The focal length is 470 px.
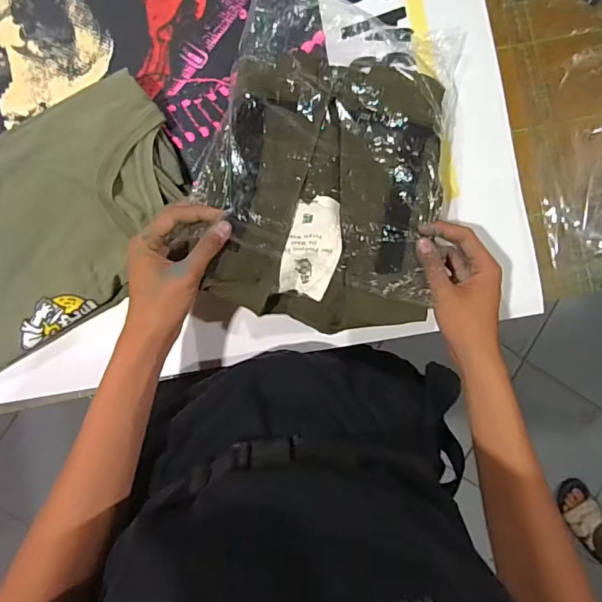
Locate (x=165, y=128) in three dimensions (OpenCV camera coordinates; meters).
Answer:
(-0.153, -0.198, 0.514)

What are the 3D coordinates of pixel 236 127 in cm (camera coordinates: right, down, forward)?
(-6.5, -17.8, 45.9)

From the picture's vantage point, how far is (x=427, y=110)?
0.469 metres

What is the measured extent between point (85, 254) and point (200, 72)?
0.792 feet

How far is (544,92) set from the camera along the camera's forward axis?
51.4 centimetres

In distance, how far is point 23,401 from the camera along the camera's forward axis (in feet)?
1.753

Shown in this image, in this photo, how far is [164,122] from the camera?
50.5cm

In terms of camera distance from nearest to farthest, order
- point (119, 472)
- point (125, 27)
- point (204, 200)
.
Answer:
point (119, 472) < point (204, 200) < point (125, 27)

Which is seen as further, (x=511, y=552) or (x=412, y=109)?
(x=412, y=109)

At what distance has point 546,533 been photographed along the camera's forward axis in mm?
395

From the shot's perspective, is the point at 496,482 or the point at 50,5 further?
the point at 50,5

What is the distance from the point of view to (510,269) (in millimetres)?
526

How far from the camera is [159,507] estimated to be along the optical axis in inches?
15.67

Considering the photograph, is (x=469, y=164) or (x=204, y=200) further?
(x=469, y=164)

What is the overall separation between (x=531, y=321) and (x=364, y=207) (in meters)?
1.148

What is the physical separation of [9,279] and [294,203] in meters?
0.313

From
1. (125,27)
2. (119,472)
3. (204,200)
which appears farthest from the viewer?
(125,27)

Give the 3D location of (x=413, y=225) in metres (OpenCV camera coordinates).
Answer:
(0.114, -0.078, 0.465)

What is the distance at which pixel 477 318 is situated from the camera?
0.439 meters

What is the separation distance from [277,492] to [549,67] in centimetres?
53.9

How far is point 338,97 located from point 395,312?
0.776 feet

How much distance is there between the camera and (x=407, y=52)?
19.61 inches
